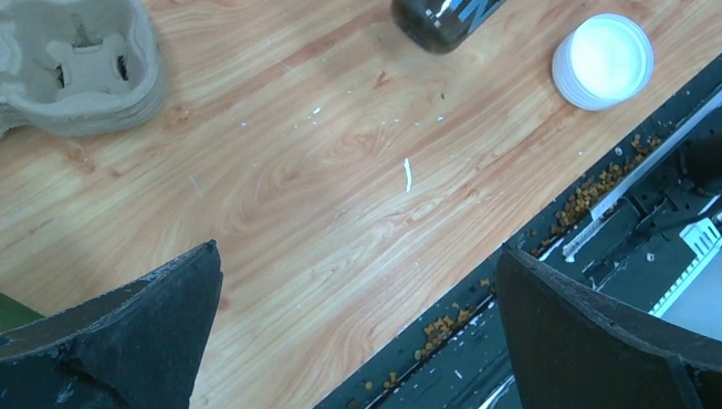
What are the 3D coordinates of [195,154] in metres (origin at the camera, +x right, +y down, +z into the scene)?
(-0.146, -0.045, 0.421)

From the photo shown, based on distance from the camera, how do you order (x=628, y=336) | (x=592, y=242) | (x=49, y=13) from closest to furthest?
(x=628, y=336) → (x=49, y=13) → (x=592, y=242)

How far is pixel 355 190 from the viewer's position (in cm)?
44.9

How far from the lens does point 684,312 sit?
50.2cm

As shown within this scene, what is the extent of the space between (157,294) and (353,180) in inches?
13.90

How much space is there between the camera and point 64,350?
7.0 cm

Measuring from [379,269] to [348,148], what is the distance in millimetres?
117

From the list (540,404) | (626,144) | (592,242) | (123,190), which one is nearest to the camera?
(540,404)

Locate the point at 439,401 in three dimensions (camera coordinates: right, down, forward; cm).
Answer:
(6.9, 17.4, 42.4)

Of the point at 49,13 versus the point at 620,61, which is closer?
the point at 49,13

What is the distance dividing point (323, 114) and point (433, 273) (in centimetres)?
18.4

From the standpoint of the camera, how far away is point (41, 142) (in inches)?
15.52

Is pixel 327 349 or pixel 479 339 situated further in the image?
pixel 479 339

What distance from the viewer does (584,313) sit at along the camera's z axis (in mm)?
93

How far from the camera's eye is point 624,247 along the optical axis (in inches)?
19.76

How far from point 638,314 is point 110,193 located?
40.4 cm

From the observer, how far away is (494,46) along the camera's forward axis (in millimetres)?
522

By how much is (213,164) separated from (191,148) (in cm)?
2.4

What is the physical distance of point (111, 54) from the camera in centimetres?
37.8

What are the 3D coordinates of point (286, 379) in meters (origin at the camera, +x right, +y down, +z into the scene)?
(-0.062, 0.146, 0.400)

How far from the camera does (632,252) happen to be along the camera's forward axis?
50.0 centimetres

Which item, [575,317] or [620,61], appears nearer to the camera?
[575,317]

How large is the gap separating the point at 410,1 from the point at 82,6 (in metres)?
0.245
